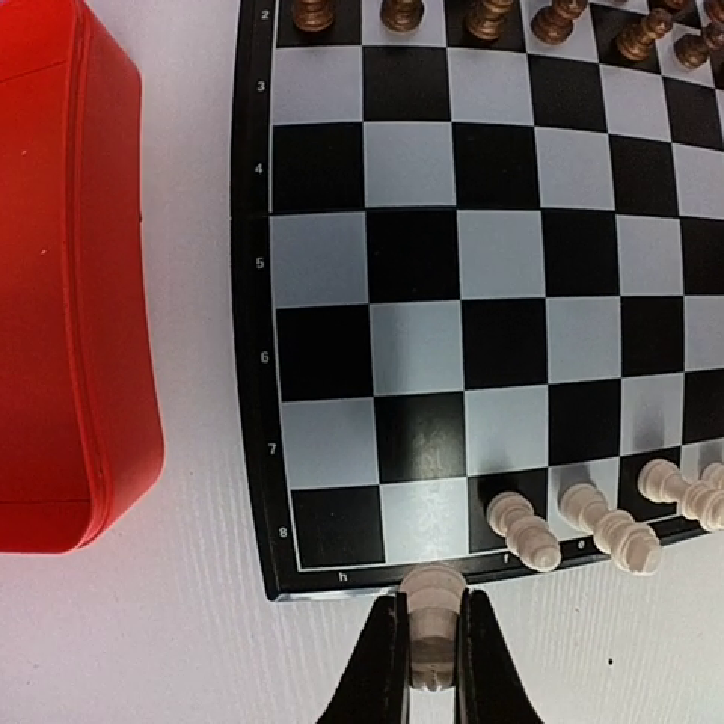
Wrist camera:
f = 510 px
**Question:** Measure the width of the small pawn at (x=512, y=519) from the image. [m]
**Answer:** 0.014 m.

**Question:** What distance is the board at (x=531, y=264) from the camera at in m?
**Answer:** 0.180 m.

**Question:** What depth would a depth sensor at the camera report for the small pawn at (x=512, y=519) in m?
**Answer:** 0.172 m.

